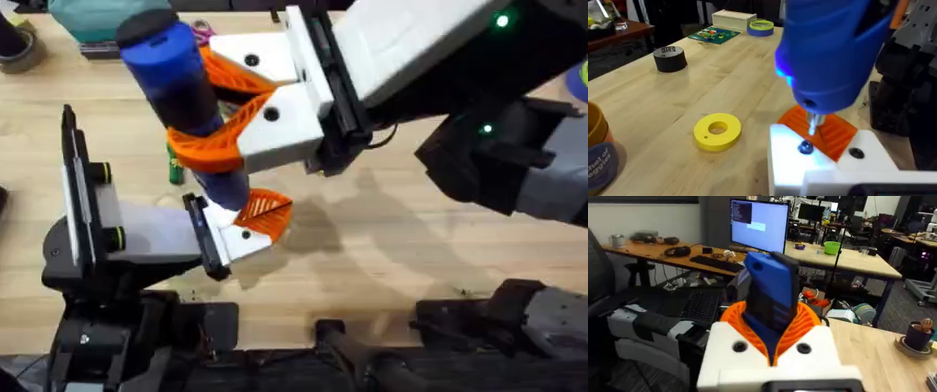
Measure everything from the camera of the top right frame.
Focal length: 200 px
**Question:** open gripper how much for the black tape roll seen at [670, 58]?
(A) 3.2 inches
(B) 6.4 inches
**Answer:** (A) 3.2 inches

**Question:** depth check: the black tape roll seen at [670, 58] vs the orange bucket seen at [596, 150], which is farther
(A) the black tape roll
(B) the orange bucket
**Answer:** (A) the black tape roll

